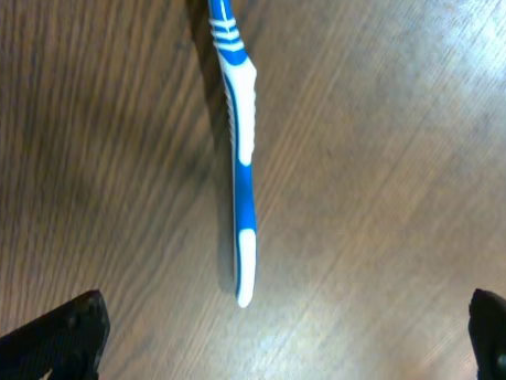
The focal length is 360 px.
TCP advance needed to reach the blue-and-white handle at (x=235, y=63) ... 4.9 cm
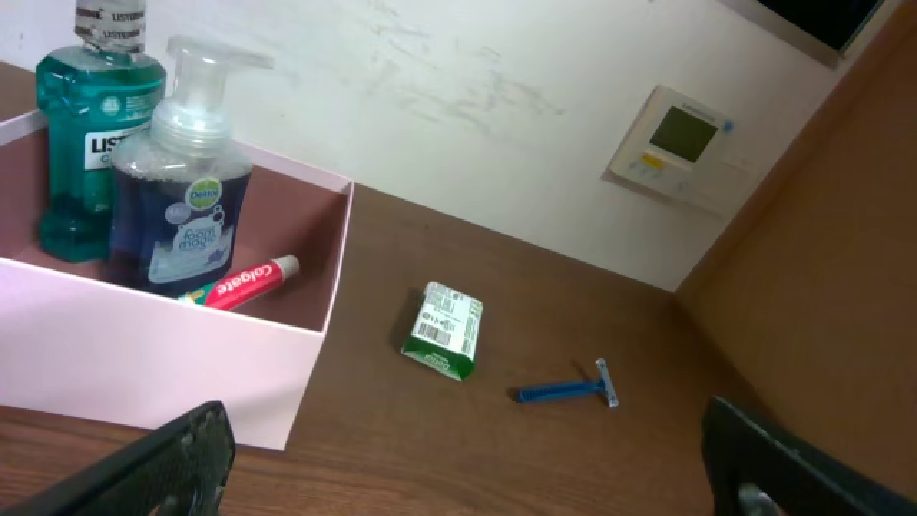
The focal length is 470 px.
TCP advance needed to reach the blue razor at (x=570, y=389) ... 25.7 cm
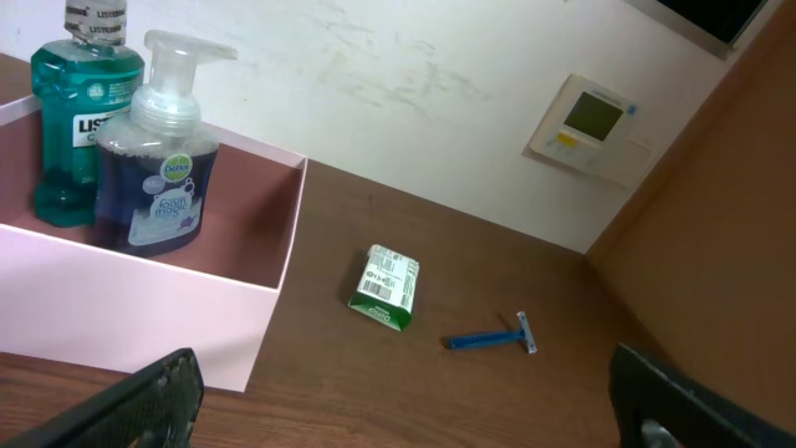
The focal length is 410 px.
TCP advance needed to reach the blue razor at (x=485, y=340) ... 24.6 cm
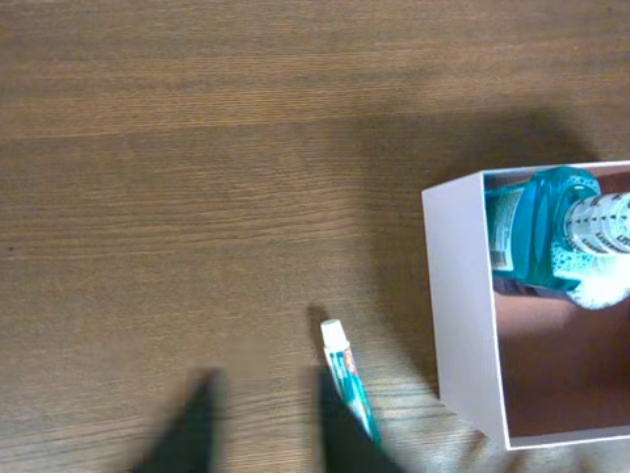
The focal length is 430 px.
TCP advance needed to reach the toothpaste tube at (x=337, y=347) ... 20.6 cm
